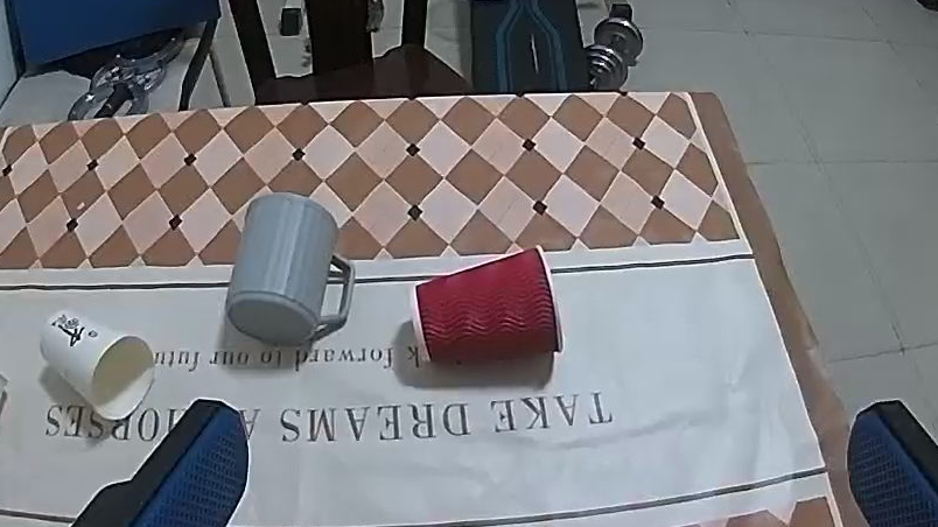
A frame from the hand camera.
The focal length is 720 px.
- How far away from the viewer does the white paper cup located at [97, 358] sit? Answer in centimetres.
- 45.7cm
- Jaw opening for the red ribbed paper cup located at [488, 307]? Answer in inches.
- 4.1in
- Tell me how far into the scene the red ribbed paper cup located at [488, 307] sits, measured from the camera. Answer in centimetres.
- 53.4cm
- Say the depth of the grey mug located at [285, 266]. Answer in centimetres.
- 53.2cm
